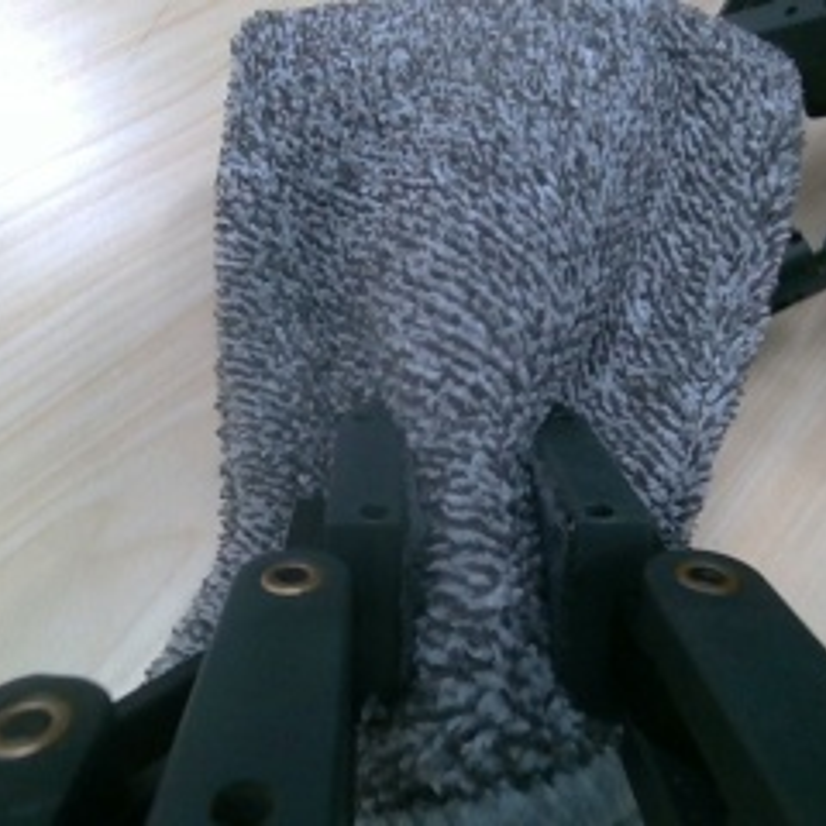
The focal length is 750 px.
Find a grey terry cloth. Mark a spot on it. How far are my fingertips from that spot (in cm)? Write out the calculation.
Where the fingertips would meet: pixel (449, 463), depth ~ 11.4 cm
Grey terry cloth: pixel (511, 170), depth ~ 9.2 cm
Forward = object depth - fingertip depth = 9.2 - 11.4 = -2.2 cm
Right of the fingertips ~ 0.6 cm
Down from the fingertips ~ -3.7 cm
Distance = sqrt(forward**2 + right**2 + down**2) = sqrt((-2.2)**2 + 0.6**2 + (-3.7)**2) = 4.3 cm
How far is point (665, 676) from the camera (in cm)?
6.0
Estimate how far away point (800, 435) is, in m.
0.21
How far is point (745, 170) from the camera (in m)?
0.10
